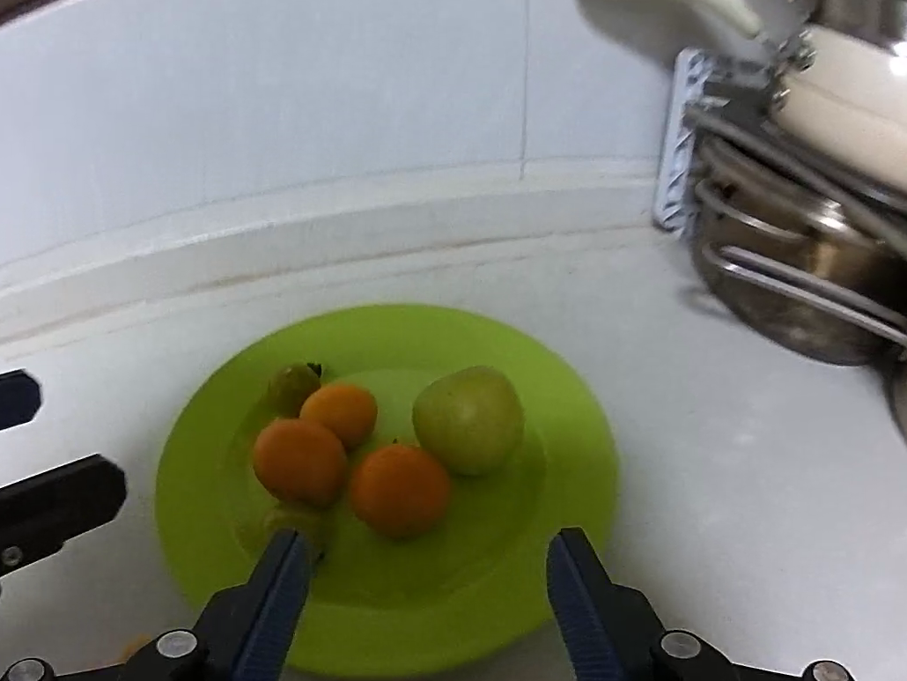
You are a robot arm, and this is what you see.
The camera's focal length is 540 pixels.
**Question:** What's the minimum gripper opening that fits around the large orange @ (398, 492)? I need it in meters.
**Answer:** Just about 0.041 m.

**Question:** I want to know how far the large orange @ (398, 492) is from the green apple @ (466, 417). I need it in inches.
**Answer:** It comes to 1.7 in.

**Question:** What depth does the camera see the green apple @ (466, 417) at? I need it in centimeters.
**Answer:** Close to 23.1 cm.

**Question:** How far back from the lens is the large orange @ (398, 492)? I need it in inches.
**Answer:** It's about 8.5 in away.

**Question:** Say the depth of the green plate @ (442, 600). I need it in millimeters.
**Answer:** Roughly 204 mm.

